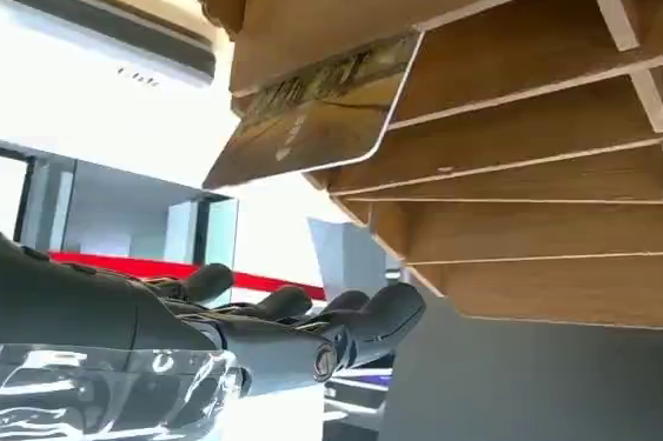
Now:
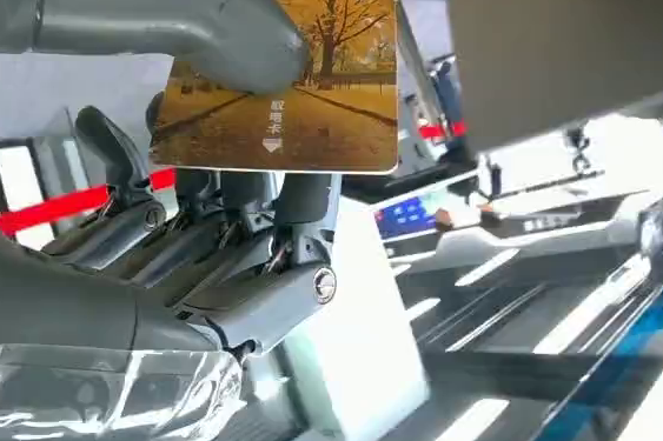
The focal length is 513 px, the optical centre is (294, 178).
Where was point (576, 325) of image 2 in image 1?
out of view
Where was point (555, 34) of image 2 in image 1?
[481, 423]
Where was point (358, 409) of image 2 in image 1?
out of view
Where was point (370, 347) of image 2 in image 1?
out of view
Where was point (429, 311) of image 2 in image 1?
out of view
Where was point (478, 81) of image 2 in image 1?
[401, 420]
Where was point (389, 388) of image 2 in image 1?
out of view
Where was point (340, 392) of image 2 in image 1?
out of view
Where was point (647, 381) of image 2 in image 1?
out of view
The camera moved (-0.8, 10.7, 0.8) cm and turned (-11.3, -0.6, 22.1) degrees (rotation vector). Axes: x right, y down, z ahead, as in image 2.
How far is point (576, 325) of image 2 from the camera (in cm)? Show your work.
Match in image 1: out of view, so can't triangulate
Depth: about 413.3 cm
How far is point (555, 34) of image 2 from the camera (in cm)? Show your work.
Match in image 1: (481, 423)
Lens distortion: small
Corrected for the turn = (481, 423) rotated by (11.3, 0.6, -22.1) degrees = (532, 229)
Shift in y = 229 - 34 = 195 px
Pixels from centre = 229 - 178 = 51 px
Depth = (focal length * move down - pixels from centre * move ahead) / shift = (513 * 10.7 - 51 * 0.8) / 195 = (5489.1 - 40.8) / 195 = 5448.3 / 195 = 27.9 cm
